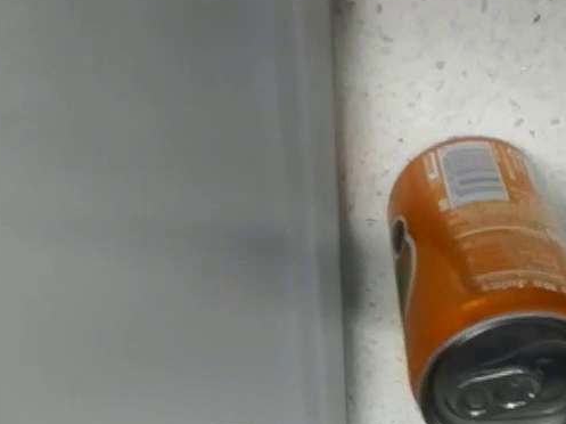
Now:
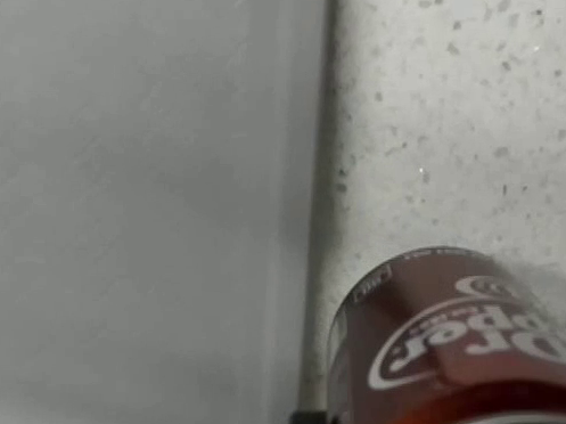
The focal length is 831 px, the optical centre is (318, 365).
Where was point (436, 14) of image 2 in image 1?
out of view
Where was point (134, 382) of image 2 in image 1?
[163, 34]
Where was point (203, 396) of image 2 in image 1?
[233, 41]
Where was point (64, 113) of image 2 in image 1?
out of view
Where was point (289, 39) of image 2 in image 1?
out of view
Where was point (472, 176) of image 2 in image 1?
out of view
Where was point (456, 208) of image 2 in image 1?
out of view
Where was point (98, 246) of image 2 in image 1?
out of view
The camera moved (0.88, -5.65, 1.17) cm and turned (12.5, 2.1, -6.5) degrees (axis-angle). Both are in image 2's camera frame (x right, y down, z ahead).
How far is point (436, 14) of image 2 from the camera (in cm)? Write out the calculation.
Match in image 1: out of view, so can't triangulate
Depth ≈ 21.7 cm
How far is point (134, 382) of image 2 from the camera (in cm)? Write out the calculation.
Match in image 1: (163, 34)
Lens distortion: small
Without the rotation = (163, 34) rotated by (-12.5, -2.1, 6.5) degrees = (168, 212)
Parallax in y = 212 − 382 = -170 px
Pixels from centre = 212 − 365 = -153 px
Depth = (focal length × move down − pixels from centre × move ahead) / parallax = (831 × (-5.65) − (-153) × 1.17) / (-170) = (-4695.15 − (-179.01)) / (-170) = -4516.14 / (-170) = 26.6 cm
